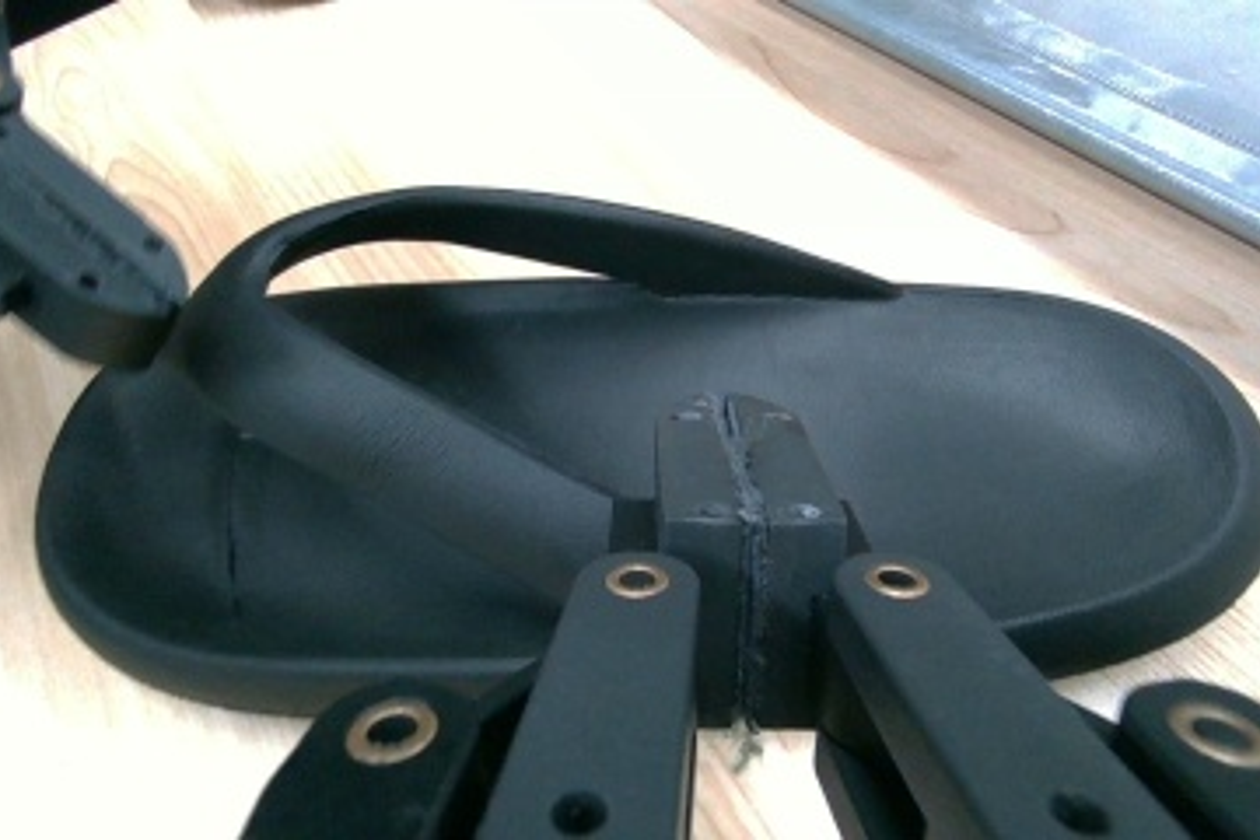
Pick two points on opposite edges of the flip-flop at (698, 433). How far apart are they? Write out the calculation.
Actual size ~ 27.9 cm
Edges: (49, 464), (1249, 407)
Size in the image = sqrt((1249 - 49)**2 + (464 - 407)**2) = 1201 px
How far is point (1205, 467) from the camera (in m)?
0.148
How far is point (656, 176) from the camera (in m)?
0.252
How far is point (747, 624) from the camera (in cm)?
8.0
